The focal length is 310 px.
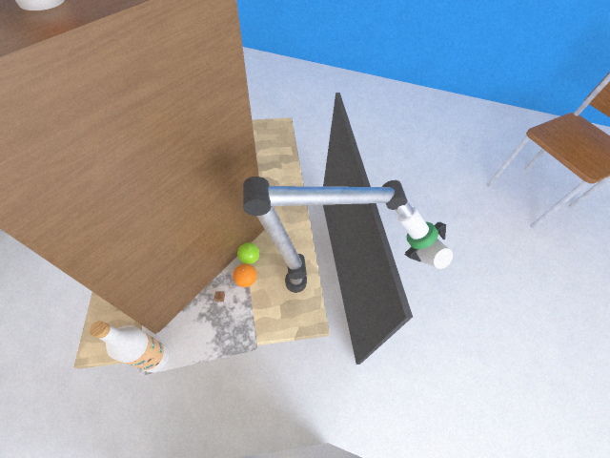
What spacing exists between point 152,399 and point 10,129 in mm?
1364

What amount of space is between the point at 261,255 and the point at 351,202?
0.440m

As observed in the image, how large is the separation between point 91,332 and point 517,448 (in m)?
1.676

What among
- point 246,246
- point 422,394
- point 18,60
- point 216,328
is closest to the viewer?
point 18,60

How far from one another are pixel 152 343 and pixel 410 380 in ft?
3.898

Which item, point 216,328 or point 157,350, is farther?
point 216,328

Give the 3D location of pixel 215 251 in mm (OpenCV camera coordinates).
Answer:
(-262, 66, 903)

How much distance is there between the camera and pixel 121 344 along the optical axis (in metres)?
0.660

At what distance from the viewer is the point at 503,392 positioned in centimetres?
142.9

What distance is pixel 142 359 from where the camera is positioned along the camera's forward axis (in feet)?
2.400

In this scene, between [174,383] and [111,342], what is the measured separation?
90.9cm

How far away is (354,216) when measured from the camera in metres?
1.261

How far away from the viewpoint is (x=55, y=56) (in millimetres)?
360

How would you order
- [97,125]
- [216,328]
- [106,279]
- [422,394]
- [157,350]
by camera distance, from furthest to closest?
[422,394] → [216,328] → [157,350] → [106,279] → [97,125]

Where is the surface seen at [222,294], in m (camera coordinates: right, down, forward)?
(-0.251, 0.199, 0.936)

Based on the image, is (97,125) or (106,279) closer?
(97,125)

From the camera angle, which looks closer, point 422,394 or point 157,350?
point 157,350

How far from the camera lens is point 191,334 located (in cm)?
89.3

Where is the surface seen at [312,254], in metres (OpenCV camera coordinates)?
(0.024, 0.087, 1.052)

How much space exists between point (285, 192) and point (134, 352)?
0.495m

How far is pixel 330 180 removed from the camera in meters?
1.674

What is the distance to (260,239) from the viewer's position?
3.525ft

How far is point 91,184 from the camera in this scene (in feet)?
1.575
